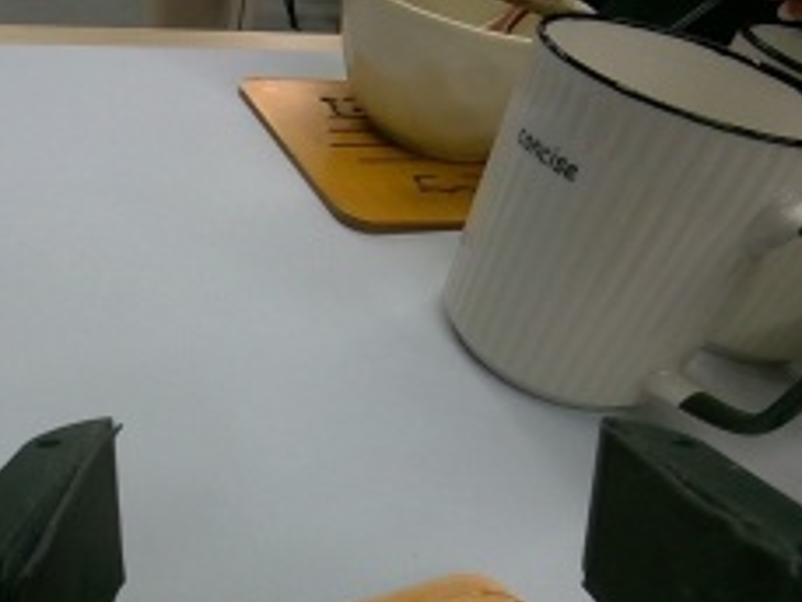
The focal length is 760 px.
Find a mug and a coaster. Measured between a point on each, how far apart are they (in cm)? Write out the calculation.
Mug: at (667, 152), depth: about 18.6 cm
Coaster: at (390, 190), depth: about 32.5 cm
Difference across the image: about 5.9 cm
Depth difference = 32.5 - 18.6 = 13.9 cm
Distance = sqrt(difference across the image^2 + depth difference^2) = sqrt(5.9^2 + 13.9^2) = 15.1 cm
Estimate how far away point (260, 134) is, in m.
0.35
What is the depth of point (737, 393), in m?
0.27
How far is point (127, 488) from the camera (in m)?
0.19
